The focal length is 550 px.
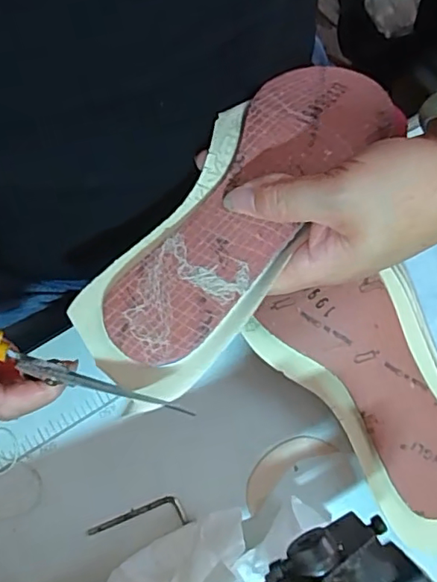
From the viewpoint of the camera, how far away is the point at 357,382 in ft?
1.172

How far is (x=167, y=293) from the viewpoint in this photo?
0.280m

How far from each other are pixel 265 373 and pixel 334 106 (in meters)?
0.197

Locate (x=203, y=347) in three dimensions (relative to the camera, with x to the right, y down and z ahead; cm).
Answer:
(-0.8, 2.8, 27.4)

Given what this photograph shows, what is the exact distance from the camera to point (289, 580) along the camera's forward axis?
0.759ft

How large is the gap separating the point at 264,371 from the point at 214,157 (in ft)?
0.584

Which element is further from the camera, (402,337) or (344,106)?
(402,337)

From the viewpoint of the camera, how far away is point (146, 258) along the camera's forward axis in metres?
0.290

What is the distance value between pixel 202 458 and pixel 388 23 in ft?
2.615

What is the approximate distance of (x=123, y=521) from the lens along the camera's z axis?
38.9 centimetres

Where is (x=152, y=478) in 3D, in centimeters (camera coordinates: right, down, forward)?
(-4.7, 13.5, 39.6)

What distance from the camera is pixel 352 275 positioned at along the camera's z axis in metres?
0.267

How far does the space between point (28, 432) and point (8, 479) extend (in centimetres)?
3.6

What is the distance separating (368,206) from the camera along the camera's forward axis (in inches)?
9.74

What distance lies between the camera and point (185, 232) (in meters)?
0.293

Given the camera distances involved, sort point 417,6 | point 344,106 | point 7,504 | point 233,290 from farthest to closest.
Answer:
point 417,6
point 7,504
point 344,106
point 233,290

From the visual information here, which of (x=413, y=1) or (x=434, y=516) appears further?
(x=413, y=1)

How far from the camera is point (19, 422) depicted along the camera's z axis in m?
0.403

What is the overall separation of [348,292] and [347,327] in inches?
0.87

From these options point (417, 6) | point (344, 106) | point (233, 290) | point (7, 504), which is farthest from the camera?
point (417, 6)

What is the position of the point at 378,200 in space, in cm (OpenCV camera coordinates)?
(7.0, -4.0, 24.5)

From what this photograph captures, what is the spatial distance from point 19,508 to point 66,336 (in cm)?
12.7

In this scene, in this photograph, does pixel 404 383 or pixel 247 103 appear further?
pixel 404 383
